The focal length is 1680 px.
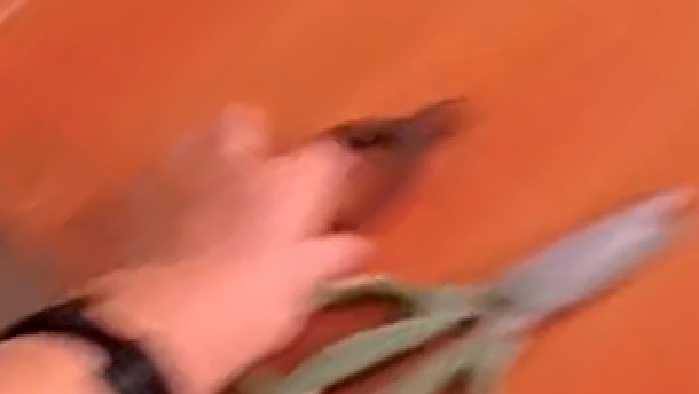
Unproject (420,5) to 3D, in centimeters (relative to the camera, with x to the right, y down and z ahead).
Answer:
(3.5, -9.3, 82.2)

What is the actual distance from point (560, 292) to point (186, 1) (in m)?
0.245

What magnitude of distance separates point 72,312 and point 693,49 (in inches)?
14.14

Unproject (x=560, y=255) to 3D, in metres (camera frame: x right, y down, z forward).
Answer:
(0.090, 0.025, 0.723)

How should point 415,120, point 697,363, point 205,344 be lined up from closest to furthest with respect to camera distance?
1. point 205,344
2. point 697,363
3. point 415,120

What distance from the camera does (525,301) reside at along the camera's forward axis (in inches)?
27.90

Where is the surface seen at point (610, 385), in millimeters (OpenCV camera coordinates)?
(105, 76, 685)

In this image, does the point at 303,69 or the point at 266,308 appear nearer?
the point at 266,308

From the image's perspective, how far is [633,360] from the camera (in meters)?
0.692

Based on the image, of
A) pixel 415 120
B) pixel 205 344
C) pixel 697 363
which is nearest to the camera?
pixel 205 344

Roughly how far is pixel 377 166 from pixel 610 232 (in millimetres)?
106

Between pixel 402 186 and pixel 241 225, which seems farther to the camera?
pixel 402 186

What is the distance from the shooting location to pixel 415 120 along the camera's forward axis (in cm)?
77.1

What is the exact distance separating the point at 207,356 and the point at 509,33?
0.270 m

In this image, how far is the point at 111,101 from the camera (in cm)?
79.7

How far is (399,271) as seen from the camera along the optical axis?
28.11 inches

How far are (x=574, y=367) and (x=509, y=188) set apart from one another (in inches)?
3.65

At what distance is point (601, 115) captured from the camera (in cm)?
77.1

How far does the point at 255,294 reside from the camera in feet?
2.087

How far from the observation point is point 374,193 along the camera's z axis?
740mm

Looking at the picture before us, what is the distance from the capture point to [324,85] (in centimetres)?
79.3

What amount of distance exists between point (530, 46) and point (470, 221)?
0.115m

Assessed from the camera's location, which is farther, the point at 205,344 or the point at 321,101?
the point at 321,101
